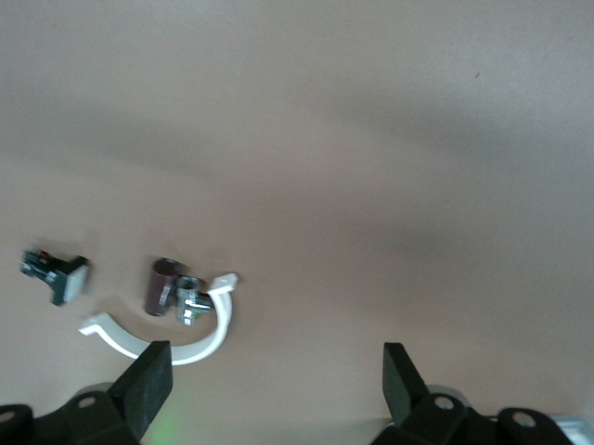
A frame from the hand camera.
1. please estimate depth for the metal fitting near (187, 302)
39.9 cm
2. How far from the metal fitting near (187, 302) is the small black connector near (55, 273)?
14.3 cm
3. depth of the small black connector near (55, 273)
38.1 cm
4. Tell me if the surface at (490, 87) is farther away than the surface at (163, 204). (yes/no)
no
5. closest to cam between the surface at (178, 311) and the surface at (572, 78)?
the surface at (572, 78)
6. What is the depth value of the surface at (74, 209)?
36.8 cm
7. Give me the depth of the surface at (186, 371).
47.6 cm
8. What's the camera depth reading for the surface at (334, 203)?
36.2 cm
